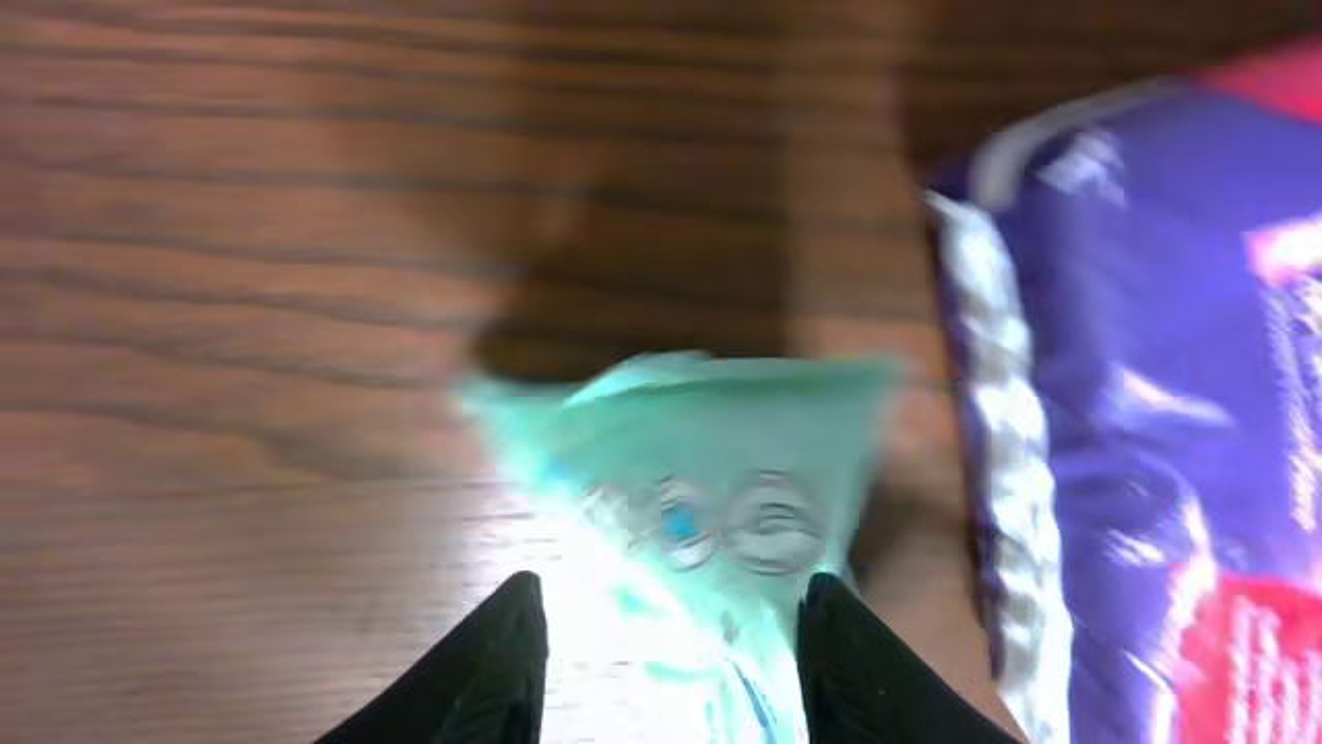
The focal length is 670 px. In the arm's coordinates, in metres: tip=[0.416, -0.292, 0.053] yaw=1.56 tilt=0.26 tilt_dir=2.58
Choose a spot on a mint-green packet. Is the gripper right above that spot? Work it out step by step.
Mint-green packet: at (703, 476)
Going straight down, the gripper lands at: (630, 484)
Gap right in the image ≈ 0.015 m
Gap up in the image ≈ 0.002 m
Image right, in the arm's axes = (cos(yaw), sin(yaw)) = (cos(1.56), sin(1.56)) = (0.011, 1.000)
Image up, in the arm's axes = (-sin(yaw), cos(yaw)) = (-1.000, 0.011)
Move = gap right · image right + gap up · image up = 0.015 · (0.011, 1.000) + 0.002 · (-1.000, 0.011) = (-0.002, 0.015) m
Goal = tip + move = (0.416, -0.292) + (-0.002, 0.015) = (0.414, -0.277) m
Distance to move = √((-0.002)² + 0.015²) = 0.015 m
Lined up (within 0.02 m)? 0.015 < 0.02, so yes
